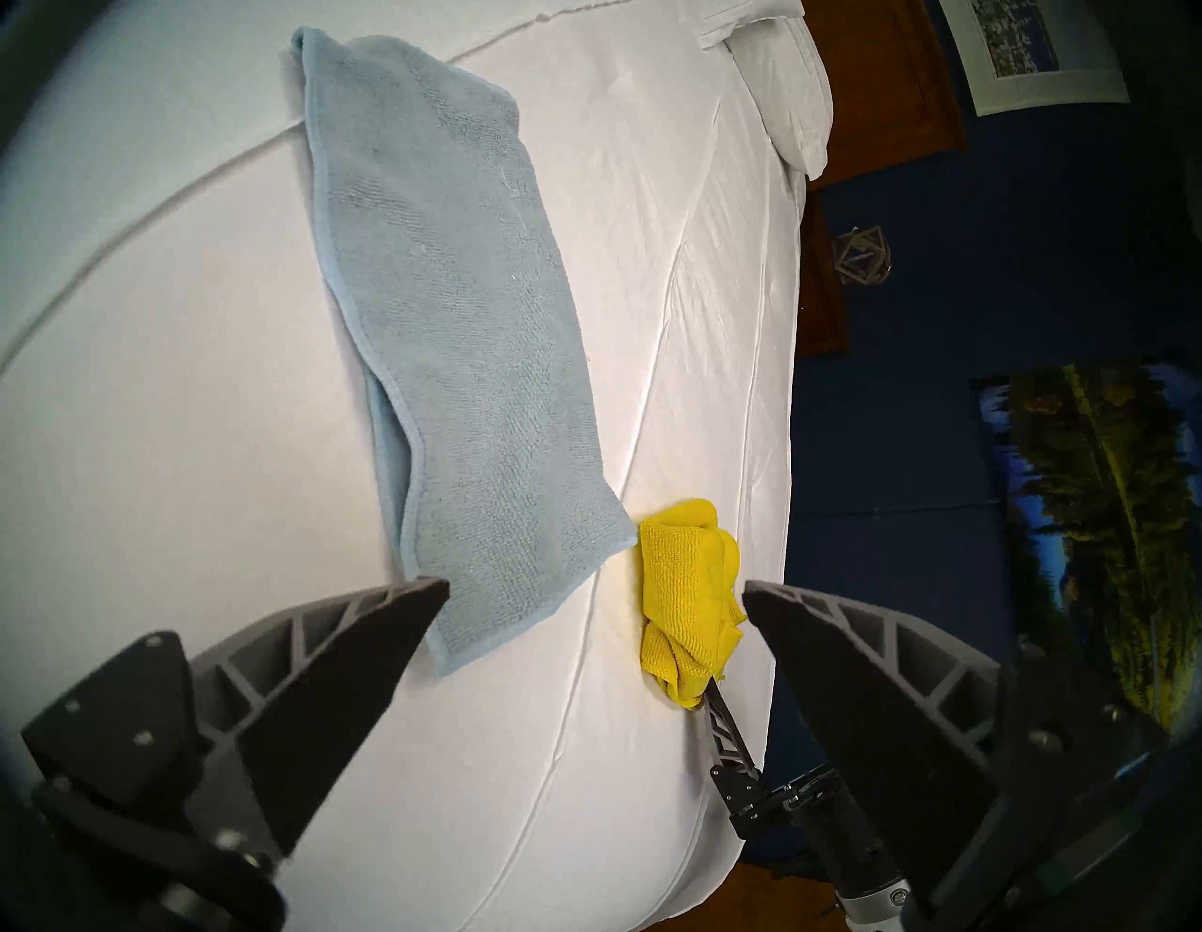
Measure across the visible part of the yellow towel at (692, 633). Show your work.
Physical size: about 15.0 cm
Opposite edges: (691, 500), (694, 707)
Size in the image = sqrt((694 - 691)^2 + (707 - 500)^2) = 207 px
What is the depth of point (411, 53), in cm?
18.1
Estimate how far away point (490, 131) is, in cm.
22.6
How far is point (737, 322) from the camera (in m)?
0.58
